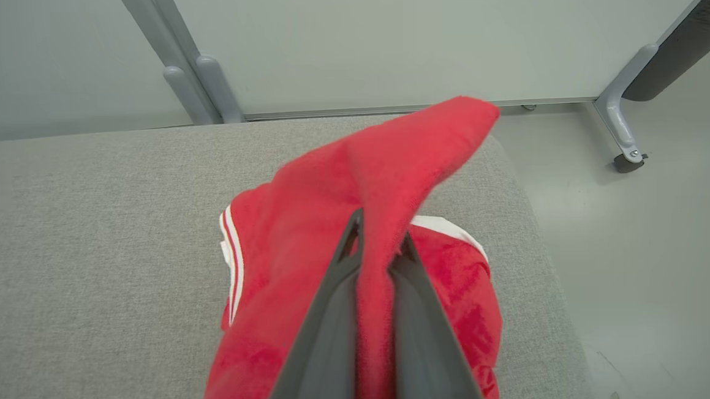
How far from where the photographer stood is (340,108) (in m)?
0.70

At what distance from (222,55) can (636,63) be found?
0.88m

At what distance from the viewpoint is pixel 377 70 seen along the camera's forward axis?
1.984 ft

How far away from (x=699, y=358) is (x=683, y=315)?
0.08 metres

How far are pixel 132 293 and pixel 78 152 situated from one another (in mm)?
185

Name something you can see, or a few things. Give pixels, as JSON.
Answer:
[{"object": "garment", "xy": [401, 168]}]

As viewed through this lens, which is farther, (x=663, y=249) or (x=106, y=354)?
(x=663, y=249)

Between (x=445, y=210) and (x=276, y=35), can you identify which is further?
(x=276, y=35)

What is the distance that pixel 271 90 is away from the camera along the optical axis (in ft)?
2.08

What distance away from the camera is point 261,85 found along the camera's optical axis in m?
0.62

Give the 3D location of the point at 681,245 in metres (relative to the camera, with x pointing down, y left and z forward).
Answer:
(0.101, -0.707, 0.610)

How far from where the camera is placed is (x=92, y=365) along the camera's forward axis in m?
0.21

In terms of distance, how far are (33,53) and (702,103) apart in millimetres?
1571

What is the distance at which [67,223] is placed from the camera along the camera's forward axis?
0.874 feet

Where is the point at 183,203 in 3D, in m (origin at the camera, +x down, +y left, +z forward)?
(0.003, 0.155, 0.277)

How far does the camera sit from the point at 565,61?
615 millimetres

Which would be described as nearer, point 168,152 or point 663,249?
point 168,152

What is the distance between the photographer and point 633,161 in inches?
26.07
